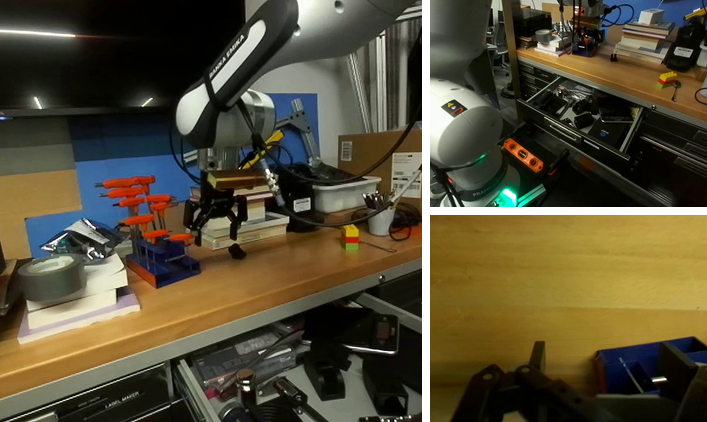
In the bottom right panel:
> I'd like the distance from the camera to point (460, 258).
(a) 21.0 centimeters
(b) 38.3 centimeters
a
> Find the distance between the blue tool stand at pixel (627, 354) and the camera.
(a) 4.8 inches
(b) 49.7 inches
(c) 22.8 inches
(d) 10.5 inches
d
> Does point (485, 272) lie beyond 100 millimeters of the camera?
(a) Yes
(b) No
a
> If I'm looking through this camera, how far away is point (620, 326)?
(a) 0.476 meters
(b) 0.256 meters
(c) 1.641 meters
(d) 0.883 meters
b
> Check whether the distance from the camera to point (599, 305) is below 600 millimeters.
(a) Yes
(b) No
a
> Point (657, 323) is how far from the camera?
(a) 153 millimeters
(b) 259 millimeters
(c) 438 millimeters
b
